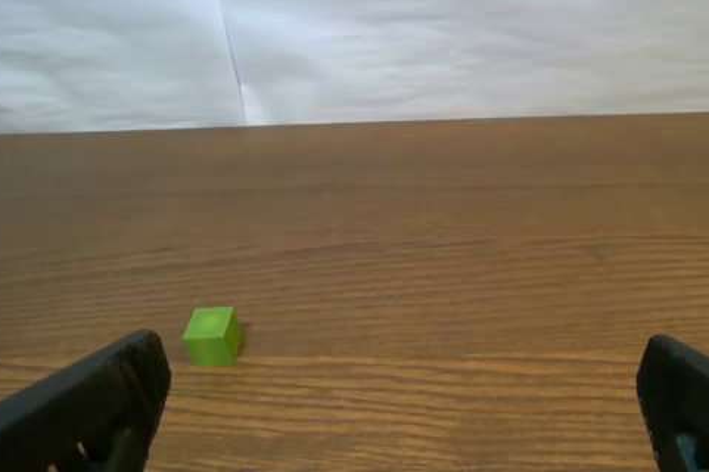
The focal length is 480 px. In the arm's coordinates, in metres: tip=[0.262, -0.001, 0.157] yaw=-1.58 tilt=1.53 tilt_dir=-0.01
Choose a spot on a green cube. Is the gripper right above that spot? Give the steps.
Green cube: pixel (214, 331)
Going straight down, the gripper lands: below the image
Offset right in the image ≈ -0.129 m
Offset up in the image ≈ 0.154 m
Image right, in the arm's axes = (cos(yaw), sin(yaw)) = (cos(-1.58), sin(-1.58)) = (-0.009, -1.000)
Image up, in the arm's axes = (-sin(yaw), cos(yaw)) = (1.000, -0.009)
Move = offset right · image right + offset up · image up = -0.129 · (-0.009, -1.000) + 0.154 · (1.000, -0.009) = (0.155, 0.128) m
Goal = tip + move = (0.262, -0.001) + (0.155, 0.128) = (0.417, 0.127) m
Distance to move = √(0.155² + 0.128²) = 0.201 m
Lined up (within 0.02 m)? 0.201 ≥ 0.02, so no
